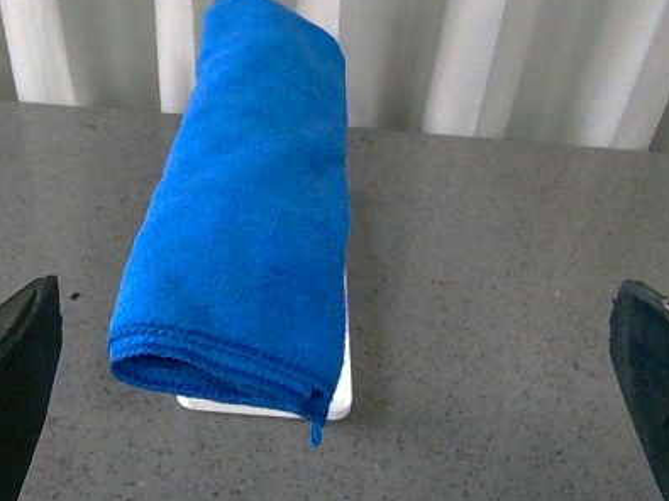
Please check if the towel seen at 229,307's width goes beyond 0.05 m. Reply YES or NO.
YES.
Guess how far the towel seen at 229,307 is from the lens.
27.6 cm, roughly.
